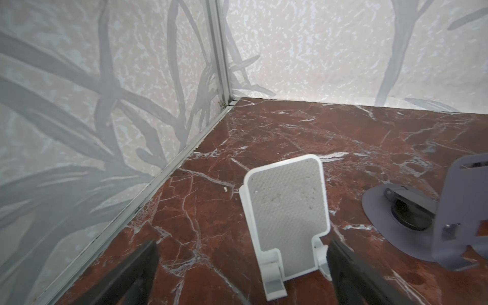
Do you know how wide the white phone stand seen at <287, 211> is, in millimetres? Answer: approx. 68mm
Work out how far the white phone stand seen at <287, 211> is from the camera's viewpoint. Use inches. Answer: approx. 5.4in
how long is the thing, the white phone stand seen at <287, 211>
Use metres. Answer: approx. 0.096m
